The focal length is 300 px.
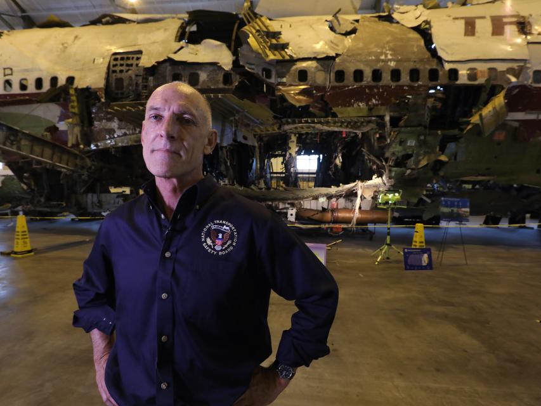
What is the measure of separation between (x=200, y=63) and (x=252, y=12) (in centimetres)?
207

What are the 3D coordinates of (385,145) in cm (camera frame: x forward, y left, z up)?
(817, -308, 153)

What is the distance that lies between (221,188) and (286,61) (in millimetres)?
7850

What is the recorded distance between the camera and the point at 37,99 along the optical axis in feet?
31.1

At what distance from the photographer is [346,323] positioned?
11.7ft

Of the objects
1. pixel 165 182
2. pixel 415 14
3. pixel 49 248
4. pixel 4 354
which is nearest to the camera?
pixel 165 182

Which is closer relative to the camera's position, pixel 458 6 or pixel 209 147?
pixel 209 147

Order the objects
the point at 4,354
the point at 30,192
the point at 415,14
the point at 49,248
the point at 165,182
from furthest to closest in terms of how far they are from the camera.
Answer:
the point at 30,192 → the point at 415,14 → the point at 49,248 → the point at 4,354 → the point at 165,182

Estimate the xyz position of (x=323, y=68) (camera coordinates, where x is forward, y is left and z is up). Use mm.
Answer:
(8213, -1414, 3635)

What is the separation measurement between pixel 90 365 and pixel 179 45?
338 inches

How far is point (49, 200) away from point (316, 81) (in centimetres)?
1027

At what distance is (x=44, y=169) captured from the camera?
34.9ft

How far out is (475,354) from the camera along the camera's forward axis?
2957mm

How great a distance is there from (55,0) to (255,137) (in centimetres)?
1842

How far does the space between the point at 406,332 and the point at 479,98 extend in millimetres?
7367

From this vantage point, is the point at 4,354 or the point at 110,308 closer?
the point at 110,308

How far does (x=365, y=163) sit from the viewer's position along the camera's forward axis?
10041 millimetres

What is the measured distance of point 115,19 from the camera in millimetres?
10636

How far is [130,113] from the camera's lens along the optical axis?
8.07 m

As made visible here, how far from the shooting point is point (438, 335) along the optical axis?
130 inches

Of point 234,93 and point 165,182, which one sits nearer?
point 165,182

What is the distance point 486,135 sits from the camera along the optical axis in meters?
7.75

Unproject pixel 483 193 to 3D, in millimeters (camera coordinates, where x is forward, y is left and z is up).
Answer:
(9002, -6217, 269)
